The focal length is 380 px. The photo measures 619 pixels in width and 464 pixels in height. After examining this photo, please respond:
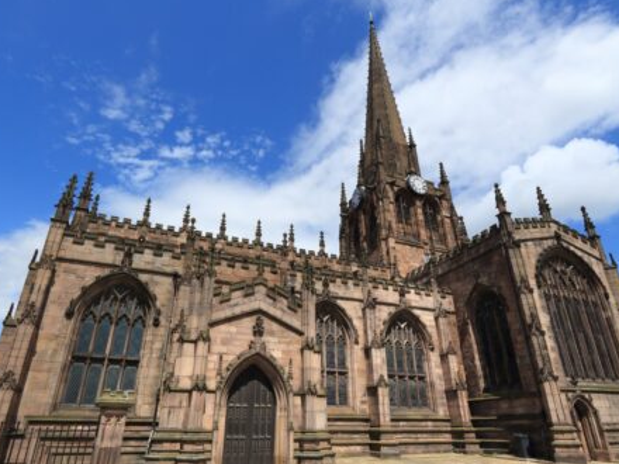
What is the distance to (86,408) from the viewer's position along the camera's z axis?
1374 cm

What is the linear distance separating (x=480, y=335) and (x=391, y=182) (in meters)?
17.5

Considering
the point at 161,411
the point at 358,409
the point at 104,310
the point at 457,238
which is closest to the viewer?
the point at 161,411

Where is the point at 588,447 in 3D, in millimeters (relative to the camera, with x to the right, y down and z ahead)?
(12610, 9770, 16744)

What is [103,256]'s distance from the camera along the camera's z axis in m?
15.8

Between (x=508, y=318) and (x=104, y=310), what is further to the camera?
(x=508, y=318)

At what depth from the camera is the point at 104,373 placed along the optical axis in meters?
14.4

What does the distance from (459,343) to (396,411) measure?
6031 millimetres

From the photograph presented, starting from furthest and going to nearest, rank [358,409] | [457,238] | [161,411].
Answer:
1. [457,238]
2. [358,409]
3. [161,411]

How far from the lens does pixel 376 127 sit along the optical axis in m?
40.4

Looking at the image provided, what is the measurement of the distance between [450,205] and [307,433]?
29.0m

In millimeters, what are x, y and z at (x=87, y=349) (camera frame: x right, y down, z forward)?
(-8528, 4555, 14569)

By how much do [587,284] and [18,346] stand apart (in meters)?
27.2

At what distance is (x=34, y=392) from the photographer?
13.1 m

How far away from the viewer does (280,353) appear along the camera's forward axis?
13.4m

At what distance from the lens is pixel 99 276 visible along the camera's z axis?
50.2ft

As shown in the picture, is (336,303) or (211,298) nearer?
(211,298)

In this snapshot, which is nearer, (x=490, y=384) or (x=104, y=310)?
(x=104, y=310)

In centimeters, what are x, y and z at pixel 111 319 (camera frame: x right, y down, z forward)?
(-795, 357, 1529)

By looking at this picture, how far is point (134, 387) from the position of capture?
14504mm

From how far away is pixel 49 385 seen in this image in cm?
1336

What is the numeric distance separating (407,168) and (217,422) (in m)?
32.3

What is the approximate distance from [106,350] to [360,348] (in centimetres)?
1186
